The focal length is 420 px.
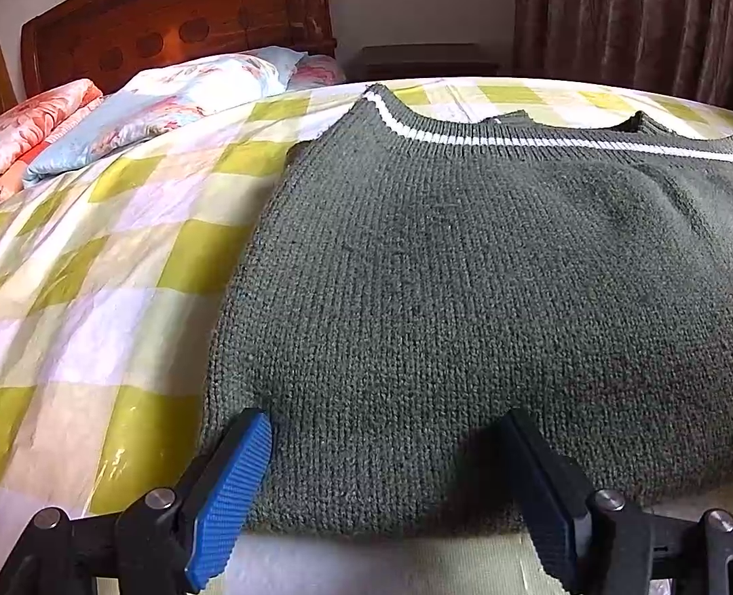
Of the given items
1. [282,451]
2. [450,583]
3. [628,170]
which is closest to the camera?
[450,583]

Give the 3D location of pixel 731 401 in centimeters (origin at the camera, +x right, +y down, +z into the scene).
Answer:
(12.1, 3.5, 9.6)

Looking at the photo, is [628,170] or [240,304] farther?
[628,170]

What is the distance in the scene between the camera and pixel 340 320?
0.140 m

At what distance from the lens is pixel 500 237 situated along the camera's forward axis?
16.1 centimetres

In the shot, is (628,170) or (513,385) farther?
(628,170)

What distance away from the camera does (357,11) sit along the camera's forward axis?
55.09 inches

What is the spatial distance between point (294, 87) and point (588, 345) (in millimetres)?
1207

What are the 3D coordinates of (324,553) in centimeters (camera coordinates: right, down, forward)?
(-1.3, 7.5, 10.5)

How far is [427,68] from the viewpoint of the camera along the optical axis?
1304mm

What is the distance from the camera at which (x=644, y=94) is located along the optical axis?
0.379 meters

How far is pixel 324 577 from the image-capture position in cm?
10.0

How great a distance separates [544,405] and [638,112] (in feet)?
0.922

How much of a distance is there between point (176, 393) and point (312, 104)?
31.4cm

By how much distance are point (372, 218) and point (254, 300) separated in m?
0.065

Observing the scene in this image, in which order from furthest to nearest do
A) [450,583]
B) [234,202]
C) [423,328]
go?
[234,202], [423,328], [450,583]

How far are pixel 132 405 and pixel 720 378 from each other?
8.61 inches

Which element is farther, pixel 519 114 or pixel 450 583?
pixel 519 114

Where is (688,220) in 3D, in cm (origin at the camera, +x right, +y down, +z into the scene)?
(15.5, -3.8, 15.6)

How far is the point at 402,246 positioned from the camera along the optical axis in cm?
16.3

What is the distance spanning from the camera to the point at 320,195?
0.181 metres

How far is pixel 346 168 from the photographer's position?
0.646 ft

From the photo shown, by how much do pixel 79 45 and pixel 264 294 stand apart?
203.2cm
